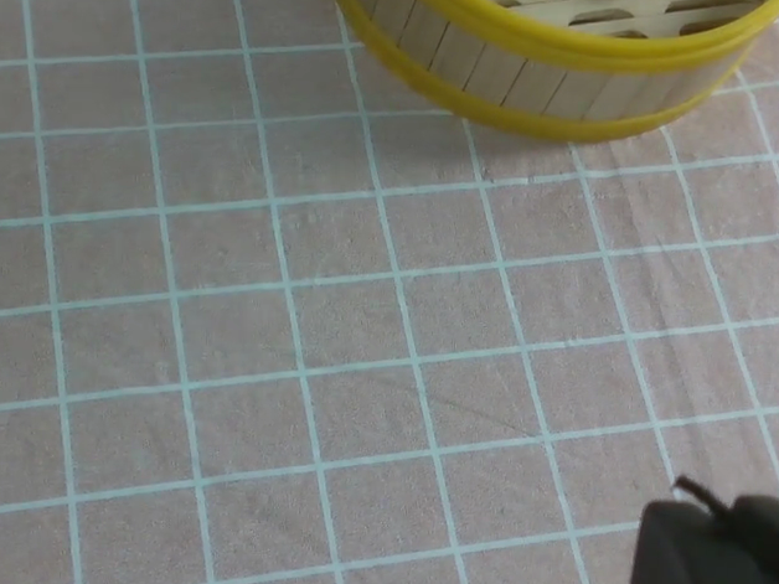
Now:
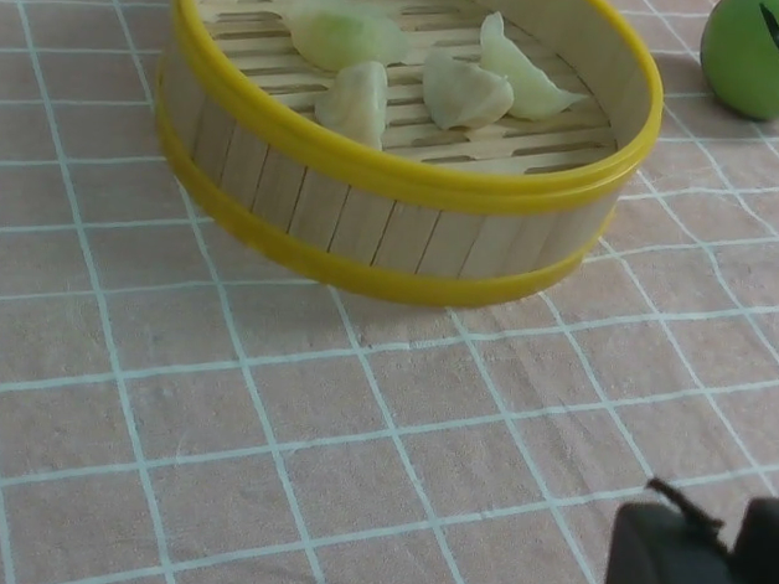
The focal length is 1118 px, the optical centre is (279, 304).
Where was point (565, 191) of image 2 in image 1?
[692, 53]
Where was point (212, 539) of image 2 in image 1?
[338, 351]
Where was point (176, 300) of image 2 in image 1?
[326, 130]
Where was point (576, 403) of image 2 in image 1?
[672, 243]
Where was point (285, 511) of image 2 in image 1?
[400, 330]
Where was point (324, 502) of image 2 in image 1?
[432, 324]
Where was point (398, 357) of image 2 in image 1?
[516, 192]
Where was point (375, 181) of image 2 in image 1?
[513, 42]
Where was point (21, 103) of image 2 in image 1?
out of view
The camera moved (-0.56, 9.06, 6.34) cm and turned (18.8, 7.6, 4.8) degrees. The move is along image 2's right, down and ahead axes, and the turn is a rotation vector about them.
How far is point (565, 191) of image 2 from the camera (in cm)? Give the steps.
Match in image 1: (692, 53)
Lens distortion: small
Corrected for the turn = (692, 53) rotated by (-18.8, -7.6, -4.8) degrees = (516, 401)
Disparity in y = 401 - 191 = 210 px
Pixels from centre = 401 - 304 = 97 px
Depth = (focal length * move down - pixels from centre * move ahead) / disparity = (1118 * 9.06 - 97 * 6.34) / 210 = (10129.08 - 614.98) / 210 = 9514.1 / 210 = 45.3 cm
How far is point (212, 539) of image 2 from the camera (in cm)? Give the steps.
Match in image 1: (338, 351)
Lens distortion: small
Corrected for the turn = (338, 351) rotated by (-18.8, -7.6, -4.8) degrees = (207, 739)
Disparity in y = 739 - 539 = 200 px
Pixels from centre = 739 - 304 = 435 px
Depth = (focal length * move down - pixels from centre * move ahead) / disparity = (1118 * 9.06 - 435 * 6.34) / 200 = (10129.08 - 2757.9) / 200 = 7371.18 / 200 = 36.9 cm
